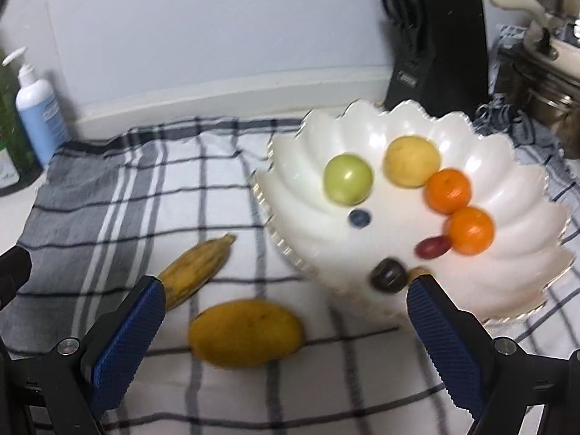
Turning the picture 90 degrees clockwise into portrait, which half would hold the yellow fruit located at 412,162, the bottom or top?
bottom
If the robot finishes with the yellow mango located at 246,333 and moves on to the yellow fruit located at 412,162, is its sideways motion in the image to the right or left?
right
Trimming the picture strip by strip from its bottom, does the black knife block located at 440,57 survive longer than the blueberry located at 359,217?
yes
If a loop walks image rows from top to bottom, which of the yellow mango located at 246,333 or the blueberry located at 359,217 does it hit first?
the blueberry
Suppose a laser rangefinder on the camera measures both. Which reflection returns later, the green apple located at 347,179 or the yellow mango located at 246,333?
the green apple
